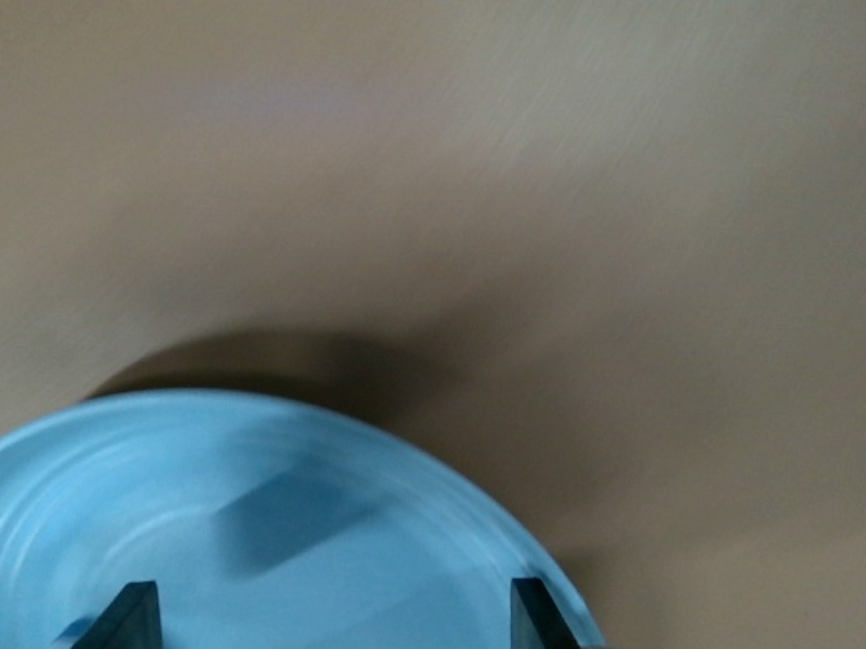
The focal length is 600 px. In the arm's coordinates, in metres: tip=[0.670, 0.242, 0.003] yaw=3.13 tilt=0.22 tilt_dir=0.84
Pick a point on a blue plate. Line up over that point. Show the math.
Blue plate: pixel (328, 562)
Where the gripper would land: (337, 588)
Gap right in the image ≈ -0.002 m
Gap up in the image ≈ 0.009 m
Image right, in the arm's axes = (cos(yaw), sin(yaw)) = (cos(3.13), sin(3.13)) = (-1.000, 0.012)
Image up, in the arm's axes = (-sin(yaw), cos(yaw)) = (-0.012, -1.000)
Move = gap right × image right + gap up × image up = -0.002 × (-1.000, 0.012) + 0.009 × (-0.012, -1.000) = (0.002, -0.009) m
Target = tip + move = (0.670, 0.242) + (0.002, -0.009) = (0.672, 0.233) m
Distance to move = √(0.002² + (-0.009)²) = 0.009 m
Lined up before moving (within 0.02 m)? 0.009 < 0.02, so yes
